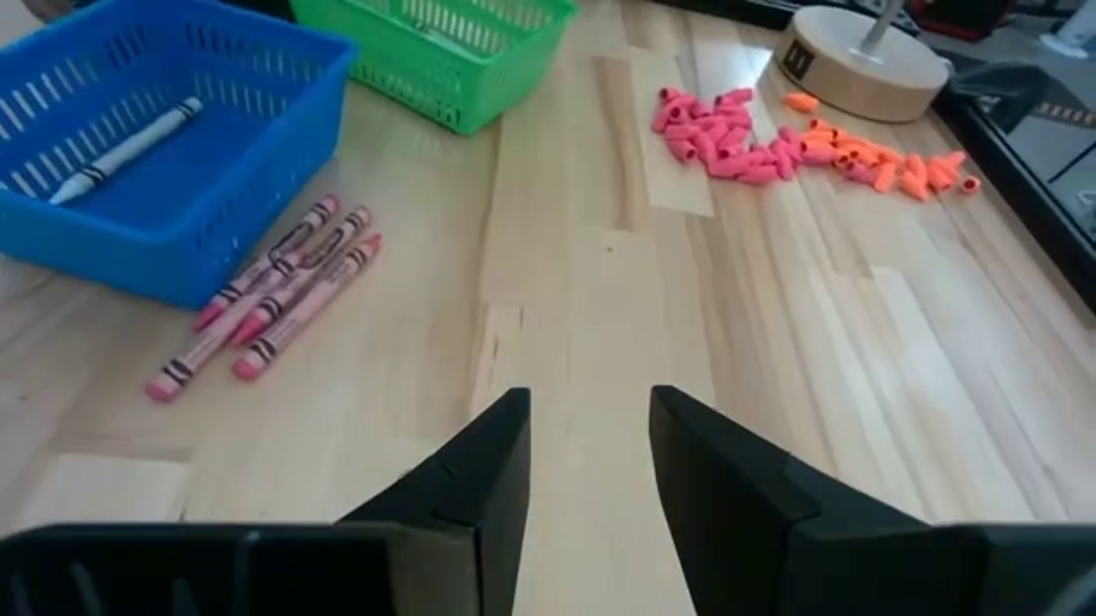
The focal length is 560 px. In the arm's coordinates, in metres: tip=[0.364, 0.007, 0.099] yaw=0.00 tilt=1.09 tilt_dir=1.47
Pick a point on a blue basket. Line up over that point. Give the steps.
Blue basket: at (154, 236)
Going straight down, the gripper lands at: (512, 572)
Error right in the image ~ -0.131 m
Error up in the image ~ 0.079 m
Image right, in the arm's axes = (cos(yaw), sin(yaw)) = (cos(0.00), sin(0.00)) = (1.000, 0.000)
Image up, in the arm's axes = (-sin(yaw), cos(yaw)) = (0.000, 1.000)
Move = error right * image right + error up * image up = -0.131 * (1.000, 0.000) + 0.079 * (0.000, 1.000) = (-0.131, 0.079) m
New position = tip + move = (0.364, 0.007) + (-0.131, 0.079) = (0.233, 0.086) m
Length of the move = sqrt((-0.131)**2 + 0.079**2) = 0.153 m
Lined up before moving (within 0.02 m)? 0.153 >= 0.02, so no
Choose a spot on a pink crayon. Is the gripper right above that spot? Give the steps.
Pink crayon: at (257, 358)
Going straight down, the gripper lands at: (512, 572)
Error right in the image ~ -0.104 m
Error up in the image ~ 0.069 m
Image right, in the arm's axes = (cos(yaw), sin(yaw)) = (cos(0.00), sin(0.00)) = (1.000, 0.000)
Image up, in the arm's axes = (-sin(yaw), cos(yaw)) = (0.000, 1.000)
Move = error right * image right + error up * image up = -0.104 * (1.000, 0.000) + 0.069 * (0.000, 1.000) = (-0.104, 0.069) m
New position = tip + move = (0.364, 0.007) + (-0.104, 0.069) = (0.260, 0.076) m
Length of the move = sqrt((-0.104)**2 + 0.069**2) = 0.125 m
Lined up (within 0.02 m)? 0.125 >= 0.02, so no
